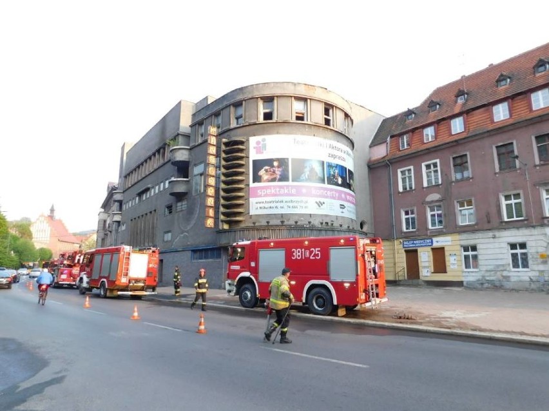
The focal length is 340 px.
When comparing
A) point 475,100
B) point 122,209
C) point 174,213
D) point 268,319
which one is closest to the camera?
point 268,319

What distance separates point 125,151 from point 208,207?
124ft

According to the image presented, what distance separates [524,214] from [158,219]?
1263 inches

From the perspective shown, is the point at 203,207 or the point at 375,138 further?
the point at 375,138

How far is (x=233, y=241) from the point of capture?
81.2ft

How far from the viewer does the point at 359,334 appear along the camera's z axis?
9.39m

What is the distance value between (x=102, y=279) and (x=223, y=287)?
820 cm

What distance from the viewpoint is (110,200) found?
68.9 metres

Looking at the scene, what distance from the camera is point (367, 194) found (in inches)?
1298

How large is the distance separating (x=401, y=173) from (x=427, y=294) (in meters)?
13.1

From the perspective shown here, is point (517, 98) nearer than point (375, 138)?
Yes

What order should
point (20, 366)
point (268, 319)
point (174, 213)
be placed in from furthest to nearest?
point (174, 213), point (268, 319), point (20, 366)

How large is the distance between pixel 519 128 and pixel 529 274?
9577mm

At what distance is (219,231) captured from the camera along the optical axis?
2559cm

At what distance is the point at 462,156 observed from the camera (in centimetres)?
2602

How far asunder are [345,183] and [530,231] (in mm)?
12322

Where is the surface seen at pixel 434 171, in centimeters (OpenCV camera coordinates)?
(1308, -282, 2794)

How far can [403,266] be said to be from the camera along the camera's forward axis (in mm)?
28516

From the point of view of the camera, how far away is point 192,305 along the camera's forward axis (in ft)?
48.5

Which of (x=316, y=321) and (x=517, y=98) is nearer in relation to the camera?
(x=316, y=321)

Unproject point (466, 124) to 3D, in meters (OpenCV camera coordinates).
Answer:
(14.61, -6.19, 25.97)

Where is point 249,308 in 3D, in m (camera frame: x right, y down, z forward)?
(-1.13, 4.58, 15.24)

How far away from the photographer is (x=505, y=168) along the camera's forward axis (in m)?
23.6
